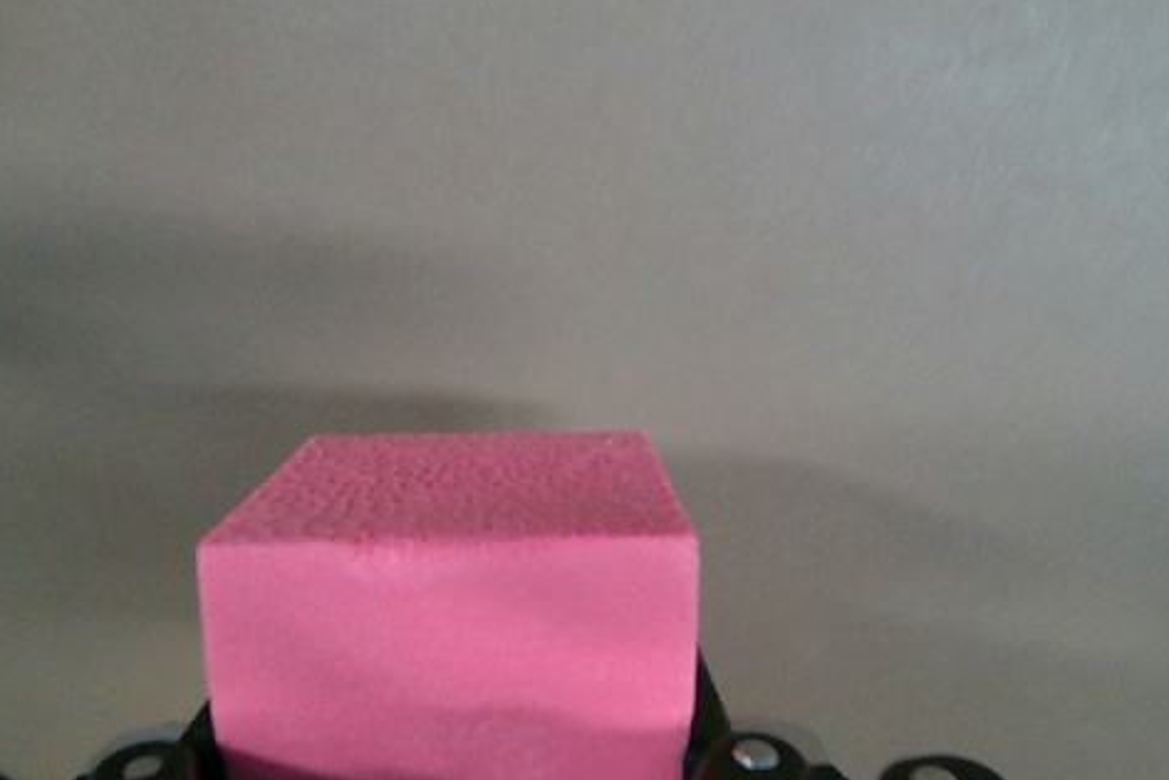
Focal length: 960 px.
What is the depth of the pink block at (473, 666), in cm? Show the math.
Actual span ≈ 5.7 cm
Edges: (209, 666), (692, 666)
Span in the image = 692 − 209 = 483 px
Distance = focal length × actual span / span in the image = 960 × 5.7 / 483 = 11.3 cm
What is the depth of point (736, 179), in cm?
21.9
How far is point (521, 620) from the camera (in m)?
0.11
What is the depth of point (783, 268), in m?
0.22
